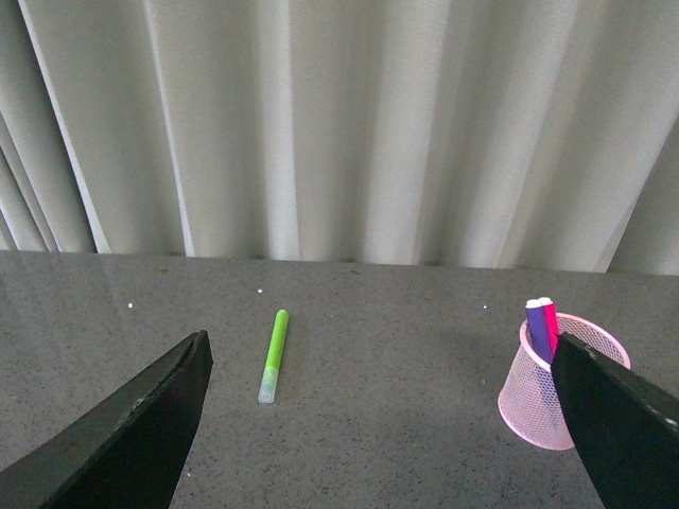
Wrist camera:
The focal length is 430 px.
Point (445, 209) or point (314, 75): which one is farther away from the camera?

point (445, 209)

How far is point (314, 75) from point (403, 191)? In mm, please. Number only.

193

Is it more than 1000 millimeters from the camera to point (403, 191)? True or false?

False

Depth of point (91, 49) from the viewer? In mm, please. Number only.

502

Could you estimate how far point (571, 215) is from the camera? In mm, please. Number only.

636

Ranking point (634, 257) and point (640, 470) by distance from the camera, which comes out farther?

point (634, 257)

